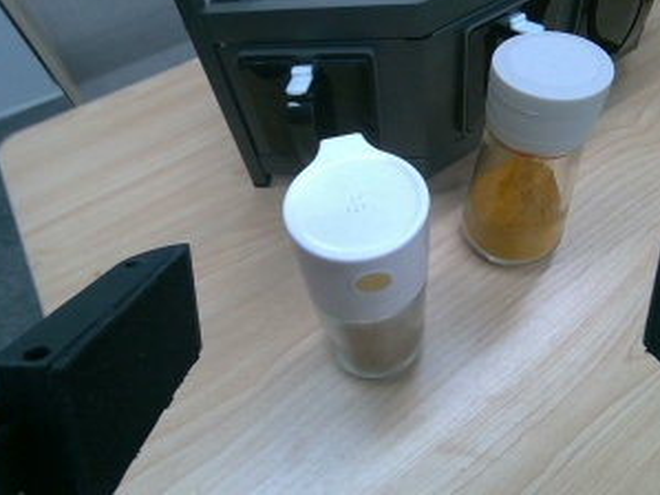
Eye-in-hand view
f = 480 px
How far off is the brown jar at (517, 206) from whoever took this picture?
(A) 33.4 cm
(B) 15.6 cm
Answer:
A
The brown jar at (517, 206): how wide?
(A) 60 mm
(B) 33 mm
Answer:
A
